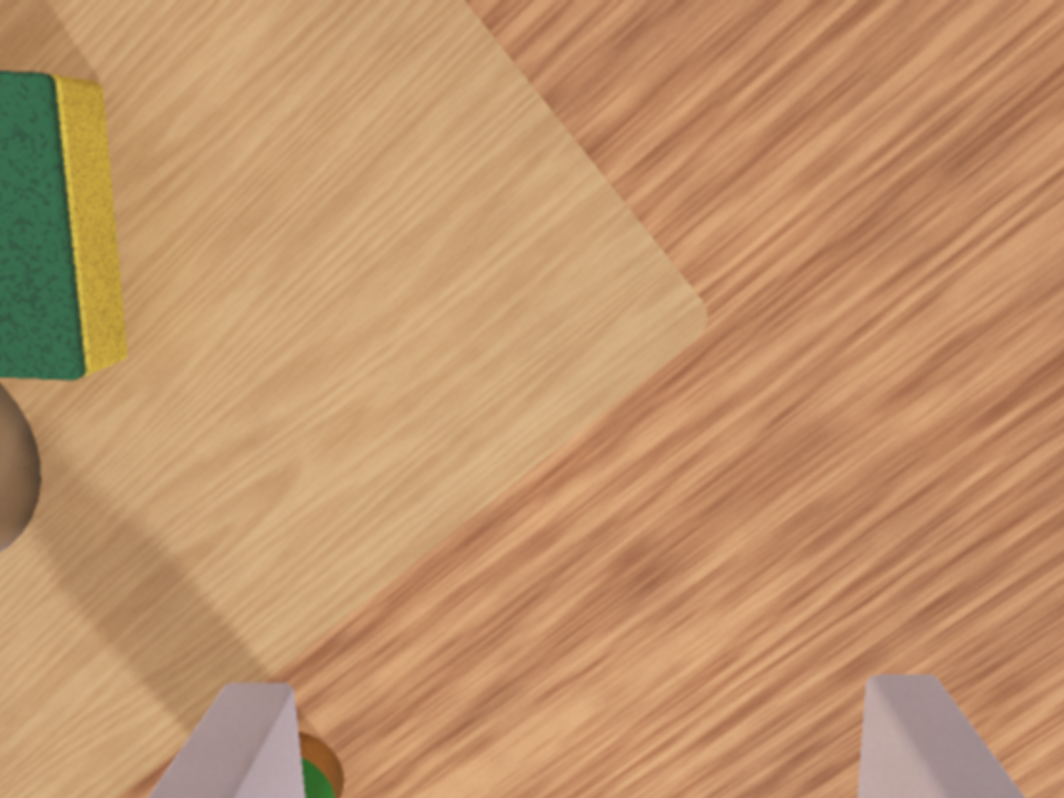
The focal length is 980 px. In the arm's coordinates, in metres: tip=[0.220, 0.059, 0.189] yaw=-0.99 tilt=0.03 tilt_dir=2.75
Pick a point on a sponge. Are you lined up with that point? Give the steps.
Sponge: at (33, 228)
Where the gripper would land: (590, 399)
Error right in the image ≈ -0.172 m
Error up in the image ≈ 0.065 m
Image right, in the arm's axes = (cos(yaw), sin(yaw)) = (cos(-0.99), sin(-0.99)) = (0.549, -0.836)
Image up, in the arm's axes = (-sin(yaw), cos(yaw)) = (0.836, 0.549)
Move = error right × image right + error up × image up = -0.172 × (0.549, -0.836) + 0.065 × (0.836, 0.549) = (-0.040, 0.179) m
New position = tip + move = (0.220, 0.059) + (-0.040, 0.179) = (0.180, 0.238) m
Length of the move = √((-0.040)² + 0.179²) = 0.183 m
Lined up (within 0.02 m)? 0.183 ≥ 0.02, so no
